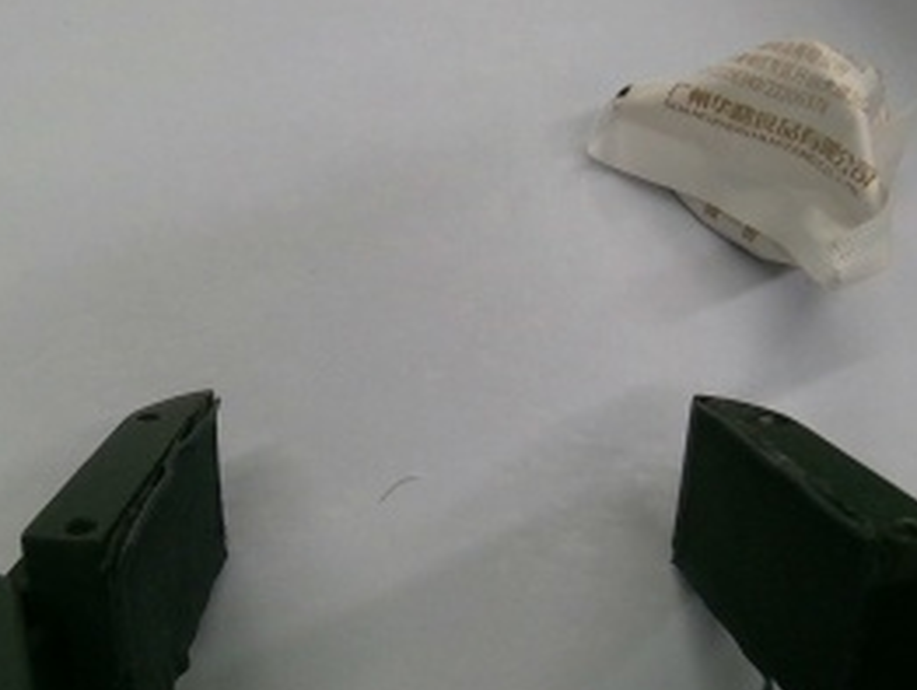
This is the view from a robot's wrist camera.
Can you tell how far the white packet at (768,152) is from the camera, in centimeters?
11.1 centimeters
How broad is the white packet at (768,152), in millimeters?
39 millimeters
